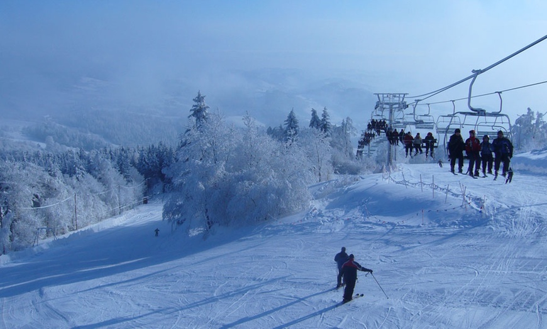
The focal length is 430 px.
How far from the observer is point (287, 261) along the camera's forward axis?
21.8 metres

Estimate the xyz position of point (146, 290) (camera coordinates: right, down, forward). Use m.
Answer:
(-5.75, 5.72, 19.42)

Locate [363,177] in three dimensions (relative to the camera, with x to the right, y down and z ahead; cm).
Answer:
(883, 126, 4188)

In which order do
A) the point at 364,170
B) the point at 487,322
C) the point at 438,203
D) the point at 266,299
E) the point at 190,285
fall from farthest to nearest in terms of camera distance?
the point at 364,170
the point at 438,203
the point at 190,285
the point at 266,299
the point at 487,322

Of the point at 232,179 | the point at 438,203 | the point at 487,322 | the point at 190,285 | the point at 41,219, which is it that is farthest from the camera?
the point at 41,219

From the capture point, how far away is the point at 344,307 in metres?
14.6

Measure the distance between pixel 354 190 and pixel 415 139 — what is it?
499 inches

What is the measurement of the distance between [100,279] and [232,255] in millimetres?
7215

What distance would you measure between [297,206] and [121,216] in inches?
1412

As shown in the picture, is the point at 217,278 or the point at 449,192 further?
the point at 449,192

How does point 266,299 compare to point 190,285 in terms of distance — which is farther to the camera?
point 190,285

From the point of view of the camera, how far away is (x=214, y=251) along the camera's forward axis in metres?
27.2

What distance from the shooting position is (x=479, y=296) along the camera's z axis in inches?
576

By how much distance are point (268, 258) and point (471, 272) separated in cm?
1001

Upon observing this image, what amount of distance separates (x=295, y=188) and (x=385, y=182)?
799 cm

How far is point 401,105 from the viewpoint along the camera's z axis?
92.1 ft

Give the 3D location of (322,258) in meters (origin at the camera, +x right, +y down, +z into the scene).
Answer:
(2.49, 4.74, 21.58)

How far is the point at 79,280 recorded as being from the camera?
23.1 meters

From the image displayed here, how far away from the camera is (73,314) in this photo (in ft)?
55.5

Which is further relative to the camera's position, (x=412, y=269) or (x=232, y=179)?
(x=232, y=179)

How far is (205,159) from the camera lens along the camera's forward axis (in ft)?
113

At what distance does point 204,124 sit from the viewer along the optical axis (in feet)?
115

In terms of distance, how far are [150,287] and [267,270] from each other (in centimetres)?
549
